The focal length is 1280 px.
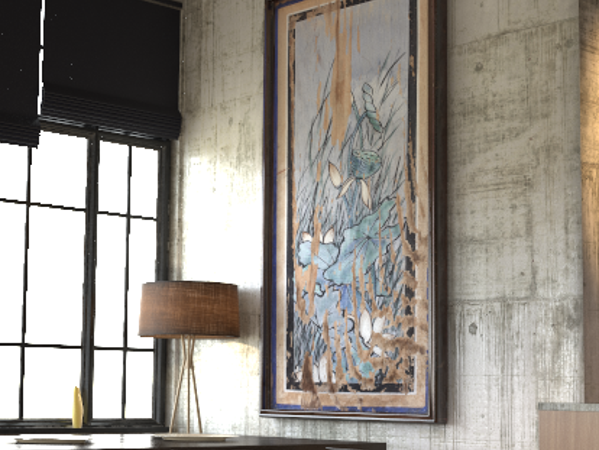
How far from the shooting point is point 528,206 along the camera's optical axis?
307 inches

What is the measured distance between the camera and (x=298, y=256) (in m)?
9.09

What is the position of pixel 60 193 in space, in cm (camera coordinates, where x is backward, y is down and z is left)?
(-953, -24, 179)

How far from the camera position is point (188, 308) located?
9009 mm

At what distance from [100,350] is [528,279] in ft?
11.6

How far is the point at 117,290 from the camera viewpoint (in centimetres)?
983

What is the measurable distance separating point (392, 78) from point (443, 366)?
196cm

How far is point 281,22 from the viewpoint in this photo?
373 inches

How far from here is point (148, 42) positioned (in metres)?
10.1

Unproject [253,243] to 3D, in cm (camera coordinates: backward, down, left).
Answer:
(-954, 14, 34)

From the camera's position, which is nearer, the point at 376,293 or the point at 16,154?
the point at 376,293

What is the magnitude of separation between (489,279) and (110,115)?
3.40 metres

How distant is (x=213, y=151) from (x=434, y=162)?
2.37 m

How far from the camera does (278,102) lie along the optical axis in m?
9.41

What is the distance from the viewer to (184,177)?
402 inches

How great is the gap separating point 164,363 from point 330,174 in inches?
87.2

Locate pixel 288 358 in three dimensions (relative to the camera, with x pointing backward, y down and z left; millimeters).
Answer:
(-9068, 943, 80)

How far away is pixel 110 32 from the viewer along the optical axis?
32.5 feet

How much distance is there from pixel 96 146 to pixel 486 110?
3.20m
